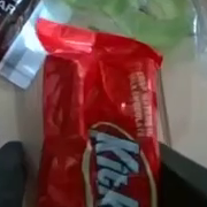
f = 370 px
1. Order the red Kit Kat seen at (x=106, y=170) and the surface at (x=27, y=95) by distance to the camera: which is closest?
The red Kit Kat seen at (x=106, y=170) is the nearer one.
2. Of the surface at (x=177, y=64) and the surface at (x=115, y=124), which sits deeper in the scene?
The more distant is the surface at (x=177, y=64).
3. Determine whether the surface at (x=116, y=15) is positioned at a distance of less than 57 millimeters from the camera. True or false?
false
